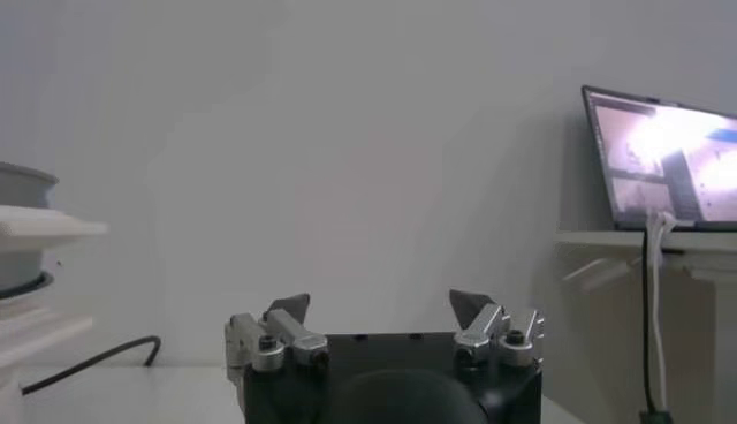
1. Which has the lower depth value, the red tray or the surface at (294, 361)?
not visible
